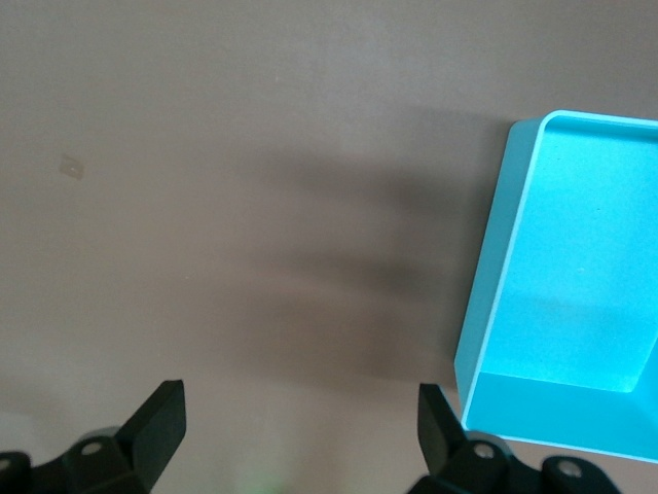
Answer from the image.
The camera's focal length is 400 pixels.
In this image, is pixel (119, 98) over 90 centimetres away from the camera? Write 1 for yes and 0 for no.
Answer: 0
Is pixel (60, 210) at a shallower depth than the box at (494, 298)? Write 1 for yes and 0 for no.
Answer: 0
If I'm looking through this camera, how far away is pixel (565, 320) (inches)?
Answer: 18.4 inches
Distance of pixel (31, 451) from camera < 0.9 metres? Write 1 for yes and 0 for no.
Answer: 1
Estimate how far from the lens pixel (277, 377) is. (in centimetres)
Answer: 53.5 centimetres
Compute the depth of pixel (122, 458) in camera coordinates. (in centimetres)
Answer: 10.5 centimetres
